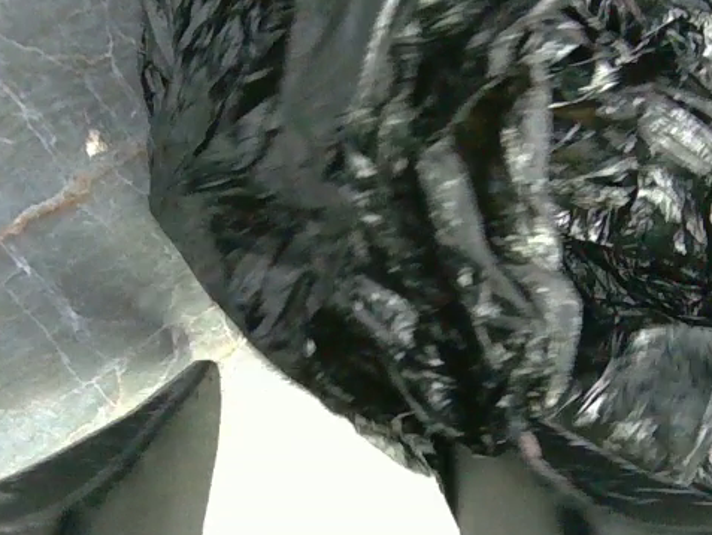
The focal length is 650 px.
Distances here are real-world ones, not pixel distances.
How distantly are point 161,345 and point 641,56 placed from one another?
0.116 meters

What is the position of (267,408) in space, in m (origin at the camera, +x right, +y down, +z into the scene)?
(-0.024, 0.038, 0.172)

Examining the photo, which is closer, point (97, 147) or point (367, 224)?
point (367, 224)

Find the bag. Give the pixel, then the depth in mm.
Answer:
(472, 159), 87 mm

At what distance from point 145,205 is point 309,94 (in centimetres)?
6.0

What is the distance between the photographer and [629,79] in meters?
0.121

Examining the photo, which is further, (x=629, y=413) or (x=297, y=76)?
(x=629, y=413)

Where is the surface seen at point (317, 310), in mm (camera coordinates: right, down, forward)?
(-6, 6, 95)

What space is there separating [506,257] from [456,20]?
0.104 feet

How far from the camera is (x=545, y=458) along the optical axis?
0.089 m

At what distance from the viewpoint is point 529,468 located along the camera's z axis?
0.280ft

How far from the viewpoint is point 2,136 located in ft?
0.376

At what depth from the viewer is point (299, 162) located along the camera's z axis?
3.63 inches

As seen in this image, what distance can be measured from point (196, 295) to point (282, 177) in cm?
6.3

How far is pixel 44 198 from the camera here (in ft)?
0.400

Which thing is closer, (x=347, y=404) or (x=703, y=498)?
(x=703, y=498)

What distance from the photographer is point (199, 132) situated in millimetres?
103

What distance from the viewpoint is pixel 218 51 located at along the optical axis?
0.100m
